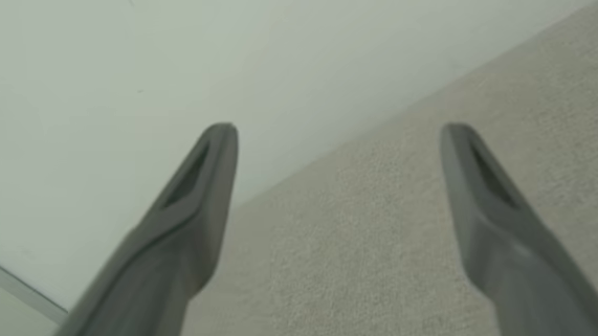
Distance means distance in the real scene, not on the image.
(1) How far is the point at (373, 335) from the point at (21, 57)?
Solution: About 68.0 centimetres
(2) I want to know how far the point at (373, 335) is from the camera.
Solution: About 29.6 centimetres
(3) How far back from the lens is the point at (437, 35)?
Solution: About 58.5 centimetres
